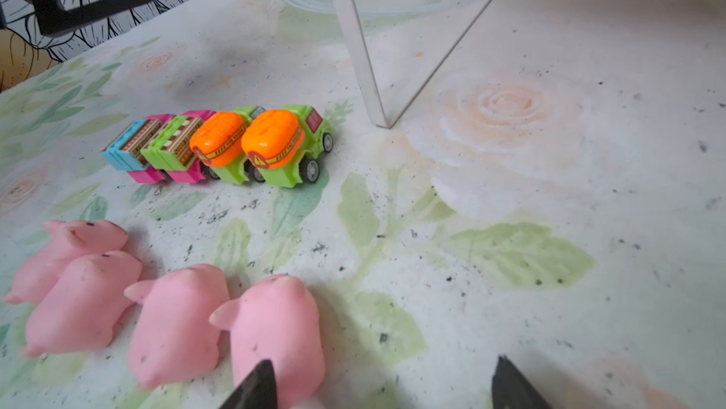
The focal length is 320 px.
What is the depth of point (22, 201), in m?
0.245
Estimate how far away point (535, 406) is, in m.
0.073
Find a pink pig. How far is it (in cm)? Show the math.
Pixel: (270, 319)
Opposite edges: (252, 286), (299, 402)
Apparent span = √((299 − 252)² + (402 − 286)²) = 125 px
Real span ≈ 4.1 cm
Depth = focal length × real span / apparent span = 320 × 4.1 / 125 = 10.5 cm
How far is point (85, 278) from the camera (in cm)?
14.4
